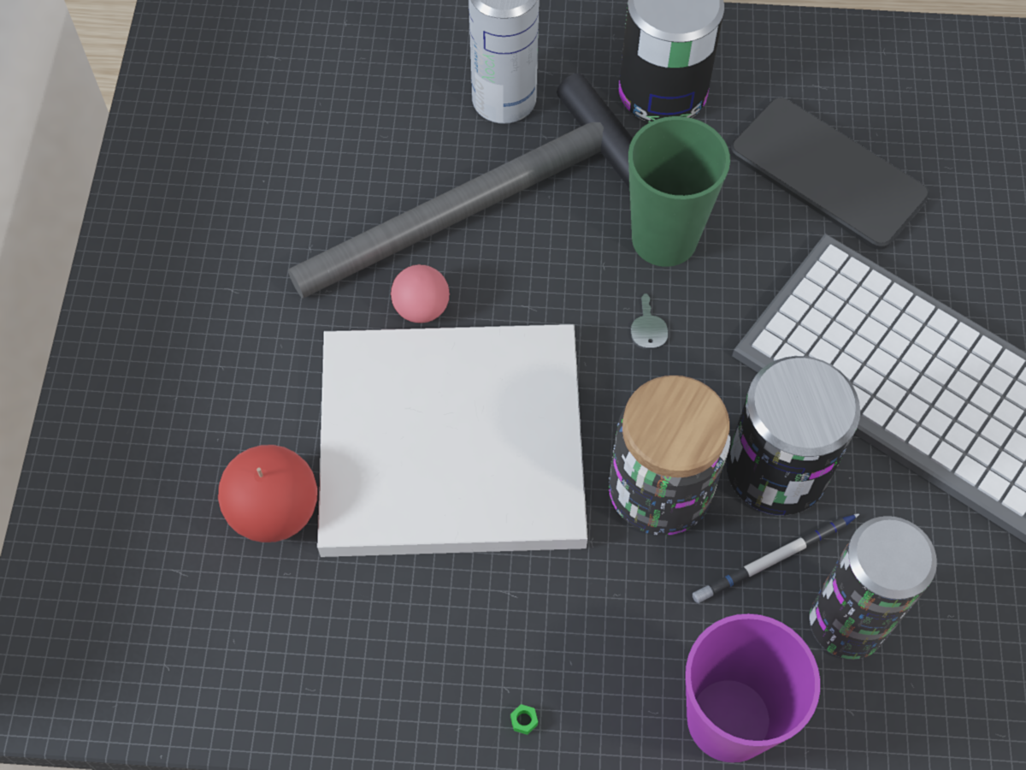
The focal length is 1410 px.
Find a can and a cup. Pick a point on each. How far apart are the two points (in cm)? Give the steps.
Can: pixel (669, 56), depth ≈ 108.8 cm
Cup: pixel (678, 171), depth ≈ 108.2 cm
Difference in the image plane ≈ 8.9 cm
Depth difference = 108.8 − 108.2 = 0.6 cm
Distance = √(difference in the image plane² + depth difference²) = √(8.9² + 0.6²) = 8.9 cm
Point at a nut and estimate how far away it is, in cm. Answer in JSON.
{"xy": [528, 712], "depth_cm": 93.7}
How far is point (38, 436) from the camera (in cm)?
103.6
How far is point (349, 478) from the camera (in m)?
0.999
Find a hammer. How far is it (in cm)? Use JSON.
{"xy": [480, 190], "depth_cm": 110.7}
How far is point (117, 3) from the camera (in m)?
2.096
